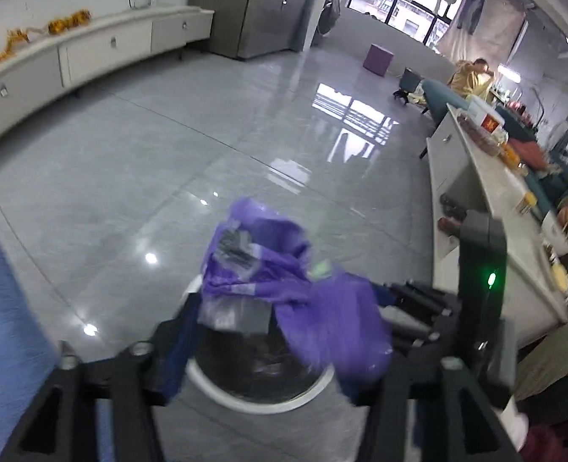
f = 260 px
**is the spot at (170, 434) behind the spot at (170, 48) depth-wise**
no

**How far does the camera sit from the spot at (318, 127)? Give it in m. Tell me briefly.**
I'd estimate 1.34 meters.

**How much is the distance from the spot at (457, 97) to the spot at (318, 127)? Give it in m. Tell me briefly.**
I get 1.63 meters.

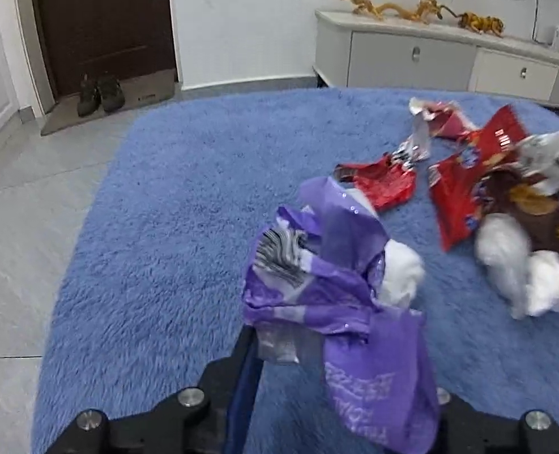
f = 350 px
**is the spot at (145, 347) behind the spot at (217, 16) depth-wise**
no

**How far does the camera sit from the spot at (33, 222)? Give it in m. Tell me briefly.**
I'd estimate 0.99 meters.

**How much is the distance from the spot at (341, 391) to the spot at (520, 179)? Give it in m. Tell me briefly.**
I get 0.19 meters.

